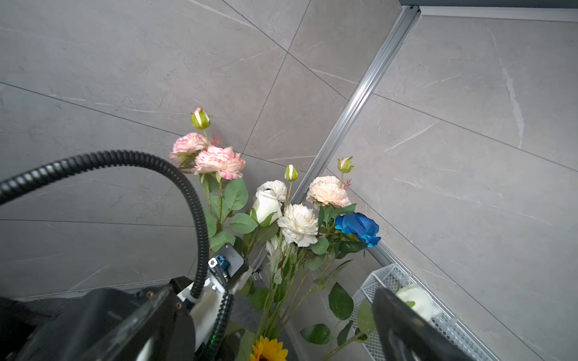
Looking at this frame, how far are the fingertips from the white bloom at column 298, row 223?
Answer: About 23.0 centimeters.
Determine the left-right offset of the deep blue rose from the fingertips.
Answer: Right: 12.9 centimeters.
How far must you still advance to be level with the deep blue rose?
Answer: About 21.2 centimeters.
